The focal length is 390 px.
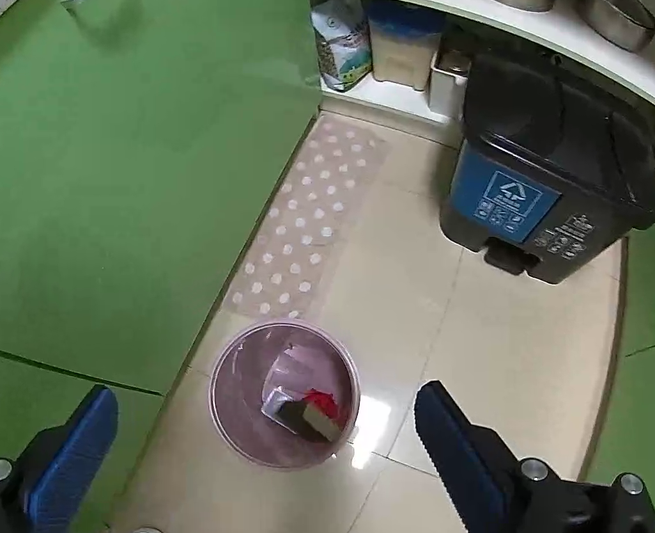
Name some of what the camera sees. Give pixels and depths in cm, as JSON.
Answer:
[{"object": "bin", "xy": [232, 441], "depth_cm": 50.0}, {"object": "block", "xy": [314, 421], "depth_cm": 64.3}]

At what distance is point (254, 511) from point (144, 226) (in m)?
0.597

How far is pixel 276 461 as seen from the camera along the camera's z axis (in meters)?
0.511

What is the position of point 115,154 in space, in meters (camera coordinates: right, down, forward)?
(-0.235, -0.131, 0.387)

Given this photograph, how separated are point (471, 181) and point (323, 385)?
1.473 ft

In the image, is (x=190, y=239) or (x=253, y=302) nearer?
(x=190, y=239)

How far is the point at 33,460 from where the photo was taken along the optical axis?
2.39 inches

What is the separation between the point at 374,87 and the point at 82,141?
0.814 metres

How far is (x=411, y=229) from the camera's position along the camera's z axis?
0.908m

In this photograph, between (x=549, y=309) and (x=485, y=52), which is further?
(x=549, y=309)

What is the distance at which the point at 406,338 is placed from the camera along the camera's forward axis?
32.00 inches

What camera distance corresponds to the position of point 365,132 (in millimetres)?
1017

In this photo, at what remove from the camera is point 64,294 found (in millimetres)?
375

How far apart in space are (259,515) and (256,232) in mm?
634

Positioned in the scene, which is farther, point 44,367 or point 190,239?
point 190,239

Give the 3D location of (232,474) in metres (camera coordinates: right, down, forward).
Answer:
(-0.182, 0.426, 0.710)

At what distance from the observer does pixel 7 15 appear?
185 mm

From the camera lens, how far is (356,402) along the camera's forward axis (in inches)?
19.53
